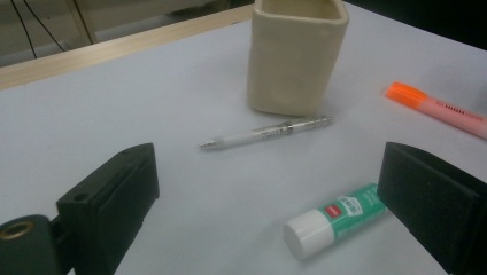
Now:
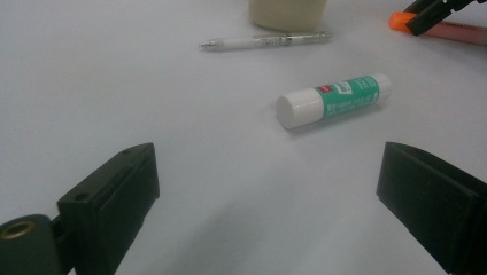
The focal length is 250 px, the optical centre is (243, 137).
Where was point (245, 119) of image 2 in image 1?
[250, 244]
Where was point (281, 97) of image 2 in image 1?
[286, 226]
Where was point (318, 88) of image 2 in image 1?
[325, 211]
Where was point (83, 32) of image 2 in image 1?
[79, 135]
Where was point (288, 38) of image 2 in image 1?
[289, 127]
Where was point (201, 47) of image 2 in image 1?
[200, 147]
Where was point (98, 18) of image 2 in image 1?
[94, 115]
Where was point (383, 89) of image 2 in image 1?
hidden
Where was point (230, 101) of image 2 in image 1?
[233, 219]
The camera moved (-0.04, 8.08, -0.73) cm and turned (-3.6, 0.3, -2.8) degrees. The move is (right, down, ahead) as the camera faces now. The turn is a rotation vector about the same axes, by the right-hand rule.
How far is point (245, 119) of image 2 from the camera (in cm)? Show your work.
In image 1: (250, 244)
Lens distortion: small
With the camera's turn undone = (250, 244) rotated by (3.6, -0.3, 2.8) degrees = (244, 226)
Disparity in y = 226 − 119 = 107 px
Pixels from centre = 226 − 137 = 89 px
Depth = (focal length × move down − pixels from centre × move ahead) / disparity = (250 × 8.08 − 89 × (-0.73)) / 107 = (2020 − (-64.97)) / 107 = 2084.97 / 107 = 19.5 cm
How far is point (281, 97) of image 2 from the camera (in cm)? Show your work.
In image 1: (286, 226)
Lens distortion: small
With the camera's turn undone = (286, 226) rotated by (3.6, -0.3, 2.8) degrees = (280, 211)
Disparity in y = 211 − 97 = 114 px
Pixels from centre = 211 − 137 = 74 px
Depth = (focal length × move down − pixels from centre × move ahead) / disparity = (250 × 8.08 − 74 × (-0.73)) / 114 = (2020 − (-54.02)) / 114 = 2074.02 / 114 = 18.2 cm
